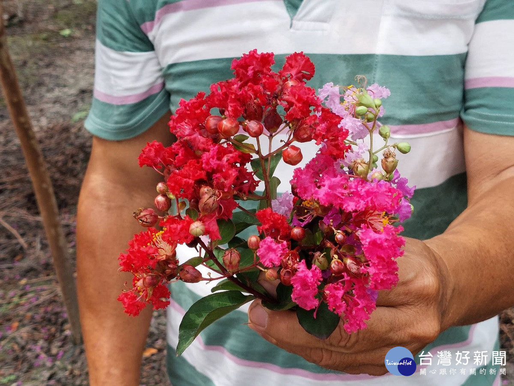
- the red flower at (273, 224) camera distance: 509 mm
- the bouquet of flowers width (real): 197 mm
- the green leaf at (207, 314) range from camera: 553 mm
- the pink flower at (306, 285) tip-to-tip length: 32 mm
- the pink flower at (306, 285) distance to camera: 503 mm
